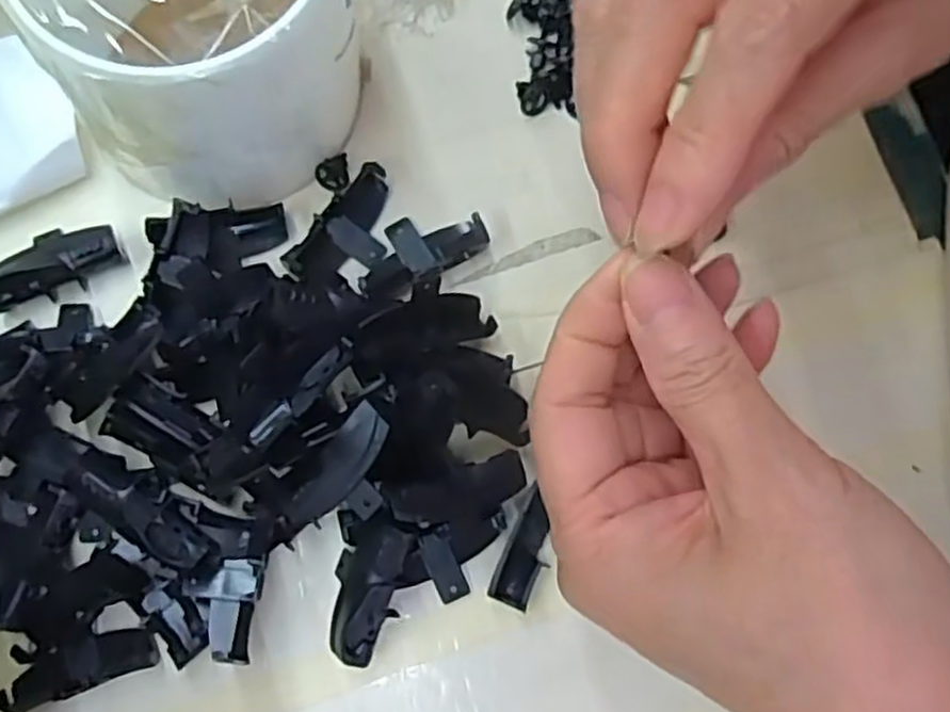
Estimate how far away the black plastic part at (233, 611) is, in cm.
21.3
